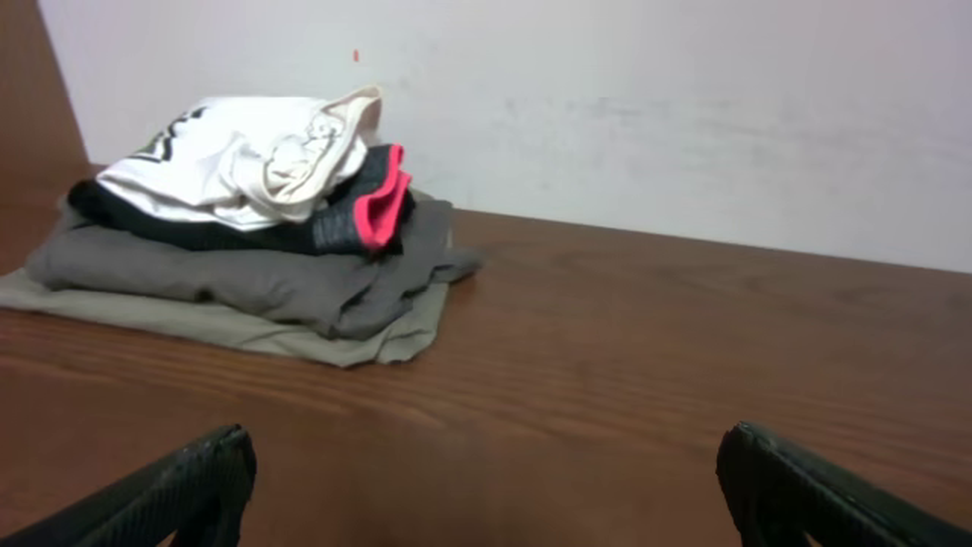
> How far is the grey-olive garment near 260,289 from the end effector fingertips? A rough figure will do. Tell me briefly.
It measures 295 mm.
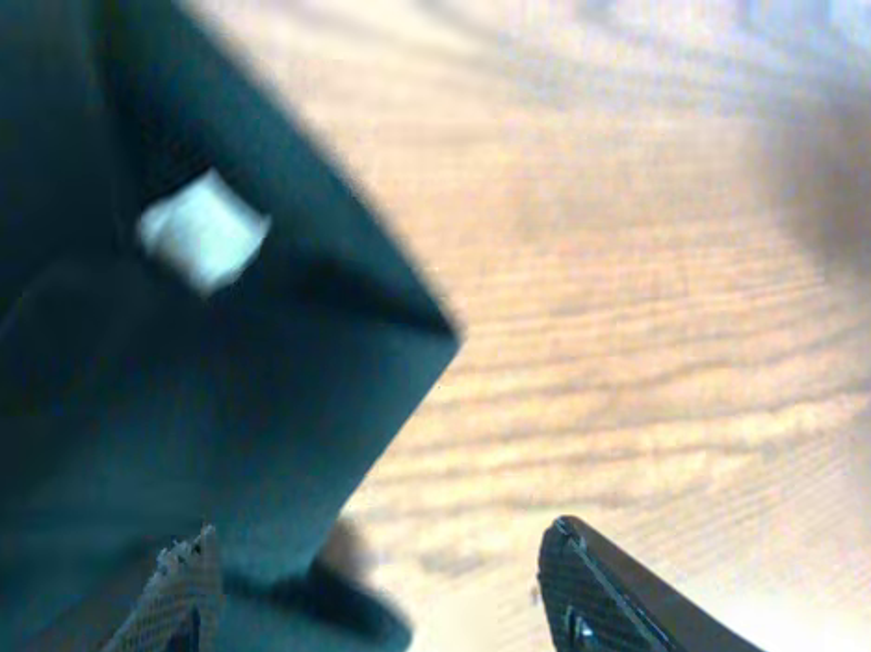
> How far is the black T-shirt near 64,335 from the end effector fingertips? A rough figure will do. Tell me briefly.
It measures 127 mm.
